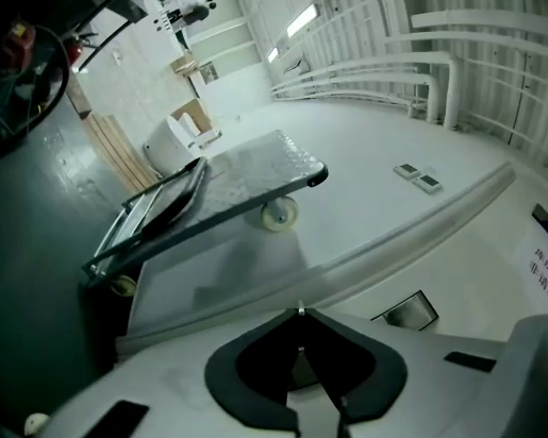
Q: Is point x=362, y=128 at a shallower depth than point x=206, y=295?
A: No.
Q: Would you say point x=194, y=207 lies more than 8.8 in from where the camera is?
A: Yes.
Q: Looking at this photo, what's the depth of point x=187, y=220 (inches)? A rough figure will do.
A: 17 in.
